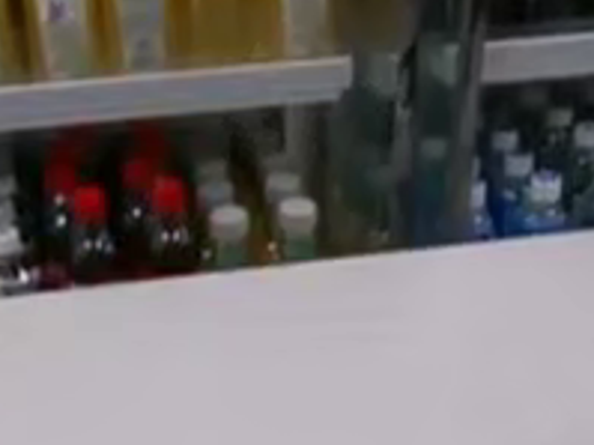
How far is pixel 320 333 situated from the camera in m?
0.357

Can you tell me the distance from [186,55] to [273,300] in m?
0.576

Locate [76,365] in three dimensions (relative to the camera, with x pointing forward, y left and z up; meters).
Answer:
(0.336, 0.077, -0.050)

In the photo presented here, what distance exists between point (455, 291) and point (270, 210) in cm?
64.6

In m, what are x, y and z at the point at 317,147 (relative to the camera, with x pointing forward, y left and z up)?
(1.168, -0.022, 0.083)

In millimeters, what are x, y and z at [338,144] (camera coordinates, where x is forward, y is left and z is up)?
(984, -38, 73)

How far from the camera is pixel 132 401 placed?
1.039ft

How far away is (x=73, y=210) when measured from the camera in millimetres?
945

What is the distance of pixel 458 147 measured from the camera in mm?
883

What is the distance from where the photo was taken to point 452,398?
1.057 ft

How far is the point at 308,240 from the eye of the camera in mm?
1003

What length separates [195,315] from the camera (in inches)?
14.48

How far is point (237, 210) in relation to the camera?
98.7 cm

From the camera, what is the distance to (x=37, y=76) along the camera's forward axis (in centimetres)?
88.6

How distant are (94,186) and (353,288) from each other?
63.8 cm

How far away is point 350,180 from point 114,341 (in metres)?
0.645
